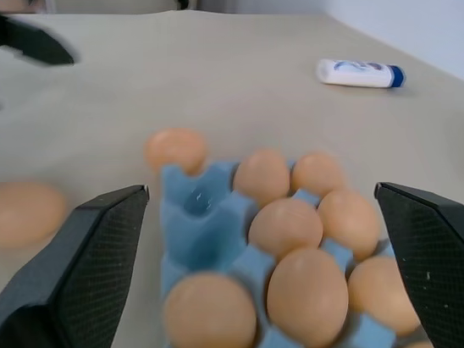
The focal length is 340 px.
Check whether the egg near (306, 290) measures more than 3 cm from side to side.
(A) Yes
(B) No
A
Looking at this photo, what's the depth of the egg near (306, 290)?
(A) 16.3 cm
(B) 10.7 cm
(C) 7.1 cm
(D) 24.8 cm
A
